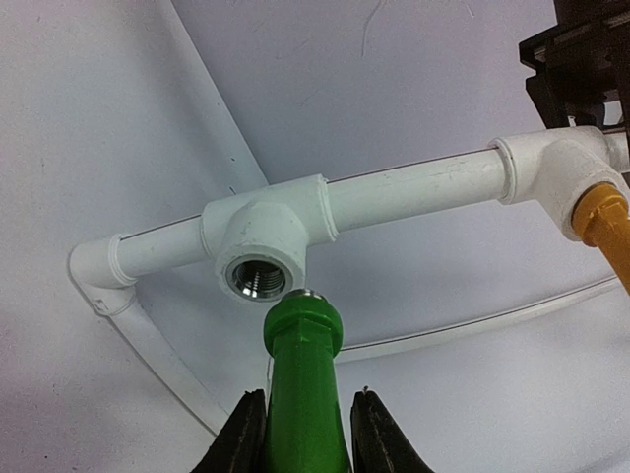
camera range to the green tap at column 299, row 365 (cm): 9.0
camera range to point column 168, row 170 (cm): 34.6
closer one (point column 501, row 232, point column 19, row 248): point column 19, row 248
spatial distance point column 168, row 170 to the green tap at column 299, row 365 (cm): 31.5
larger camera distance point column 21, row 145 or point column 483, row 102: point column 483, row 102
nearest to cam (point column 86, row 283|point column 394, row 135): point column 86, row 283
